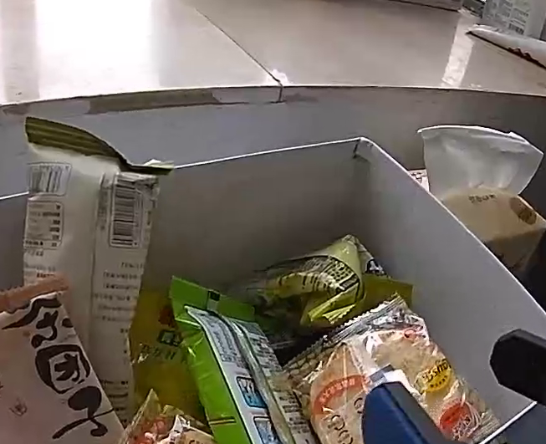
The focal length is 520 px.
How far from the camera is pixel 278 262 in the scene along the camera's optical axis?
35.7cm

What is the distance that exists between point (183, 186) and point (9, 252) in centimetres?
10.4

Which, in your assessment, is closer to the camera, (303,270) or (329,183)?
(303,270)

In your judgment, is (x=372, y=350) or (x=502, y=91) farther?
(x=502, y=91)

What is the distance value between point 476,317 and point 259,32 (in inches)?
12.81

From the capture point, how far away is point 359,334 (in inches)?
10.40

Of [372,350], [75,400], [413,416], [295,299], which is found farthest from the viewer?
[295,299]

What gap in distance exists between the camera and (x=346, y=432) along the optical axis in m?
0.233

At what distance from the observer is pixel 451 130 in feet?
1.165

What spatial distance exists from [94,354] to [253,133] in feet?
0.728

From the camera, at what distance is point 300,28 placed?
0.506 metres

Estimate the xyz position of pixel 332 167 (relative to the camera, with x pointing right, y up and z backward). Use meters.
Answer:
(0.040, 0.036, -0.343)

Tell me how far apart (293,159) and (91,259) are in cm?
15.2

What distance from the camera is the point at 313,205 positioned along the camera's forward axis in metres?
0.349

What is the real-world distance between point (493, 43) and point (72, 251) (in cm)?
67.1

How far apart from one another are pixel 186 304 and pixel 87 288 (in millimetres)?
61

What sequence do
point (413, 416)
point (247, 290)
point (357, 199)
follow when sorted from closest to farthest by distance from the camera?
point (413, 416), point (247, 290), point (357, 199)

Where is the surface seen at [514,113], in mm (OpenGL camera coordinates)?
(271, 117, -515)

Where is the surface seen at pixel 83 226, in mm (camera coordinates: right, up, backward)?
(-83, -2, -214)

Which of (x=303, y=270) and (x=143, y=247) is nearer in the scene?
(x=143, y=247)

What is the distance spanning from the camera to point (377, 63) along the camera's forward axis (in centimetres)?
46.1

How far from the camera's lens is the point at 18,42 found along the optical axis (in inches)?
14.62

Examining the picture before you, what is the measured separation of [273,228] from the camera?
34.1 cm
